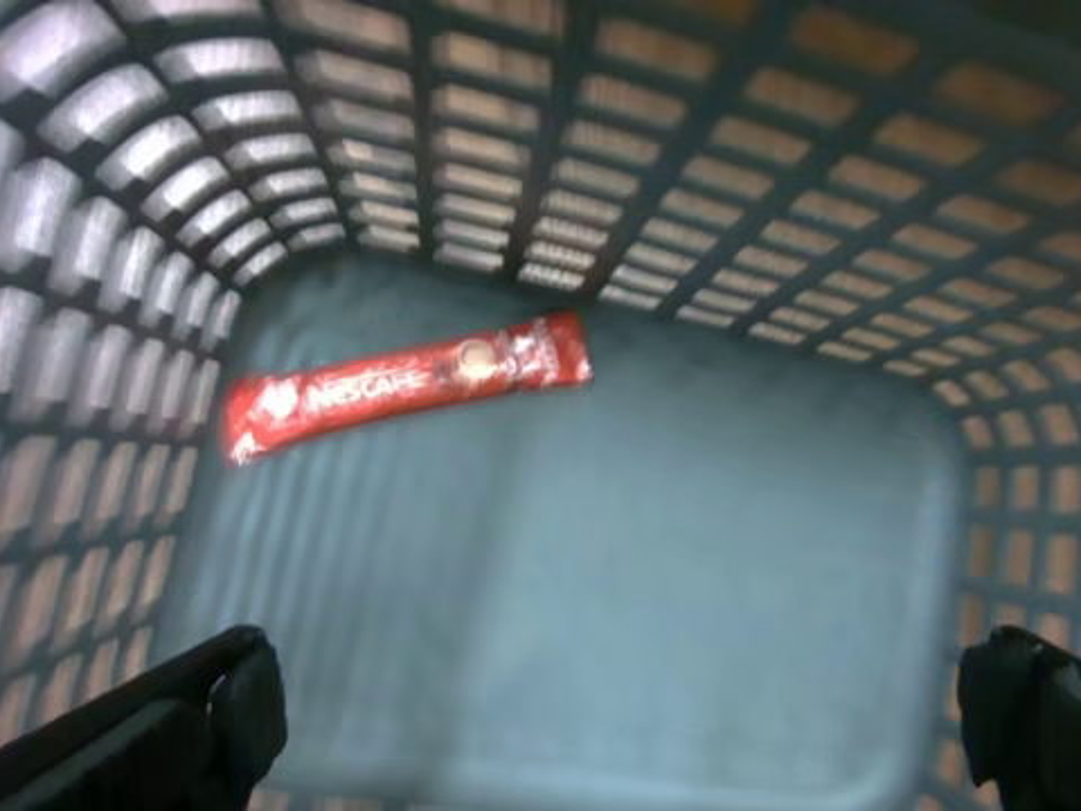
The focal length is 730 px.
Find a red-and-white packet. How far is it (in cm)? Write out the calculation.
Location: (293, 406)
Opposite edges: (223, 426), (582, 342)
Span in the image = √((582 − 223)² + (426 − 342)²) = 369 px
Real span ≈ 15.8 cm
Depth = focal length × real span / span in the image = 730 × 15.8 / 369 = 31.3 cm
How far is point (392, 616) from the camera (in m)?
0.320
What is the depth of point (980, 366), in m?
0.326
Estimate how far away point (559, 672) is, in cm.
33.3
